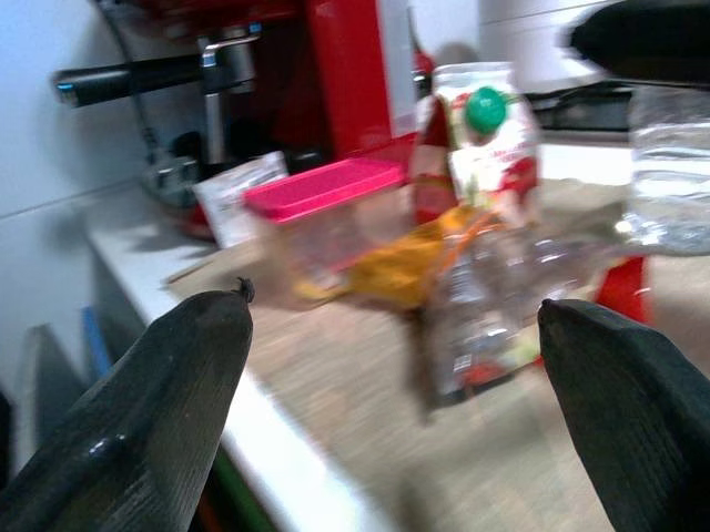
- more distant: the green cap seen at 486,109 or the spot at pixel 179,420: the green cap seen at 486,109
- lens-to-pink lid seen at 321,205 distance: 241 mm
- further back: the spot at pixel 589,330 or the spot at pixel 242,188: the spot at pixel 242,188
